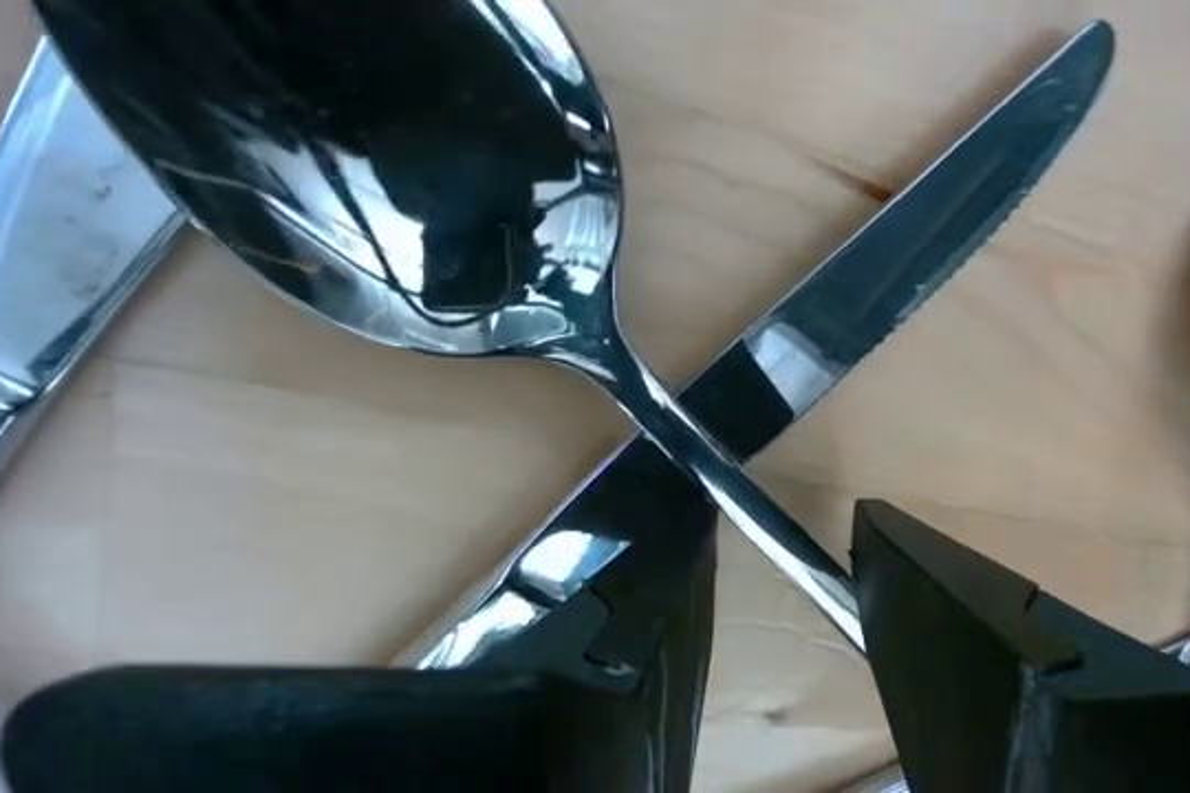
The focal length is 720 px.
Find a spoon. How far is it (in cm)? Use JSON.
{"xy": [375, 135], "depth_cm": 7.1}
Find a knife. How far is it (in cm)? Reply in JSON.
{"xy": [798, 351], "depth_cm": 9.9}
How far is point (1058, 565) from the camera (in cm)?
12.7
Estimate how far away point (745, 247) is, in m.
0.095
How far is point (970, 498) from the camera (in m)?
0.118
